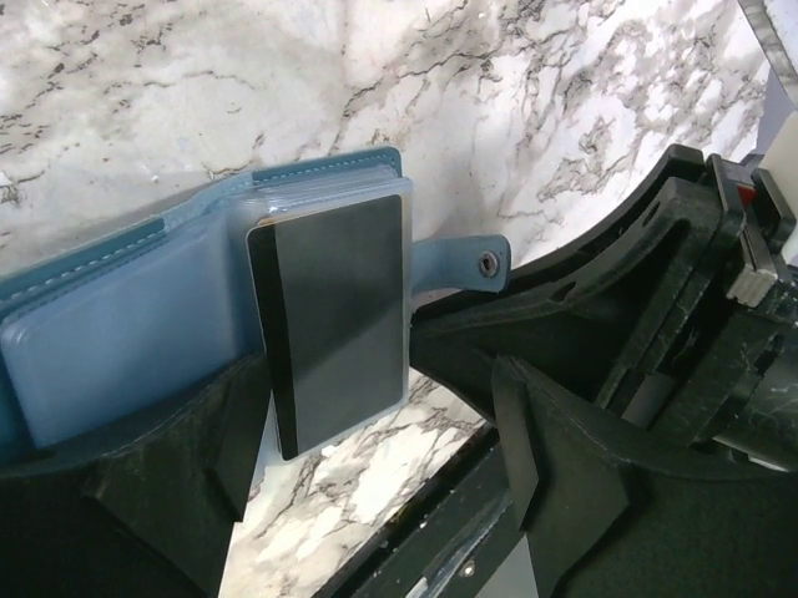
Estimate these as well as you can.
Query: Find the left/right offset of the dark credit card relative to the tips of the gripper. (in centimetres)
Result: left 1.5 centimeters
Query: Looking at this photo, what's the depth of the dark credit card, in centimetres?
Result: 15.7 centimeters
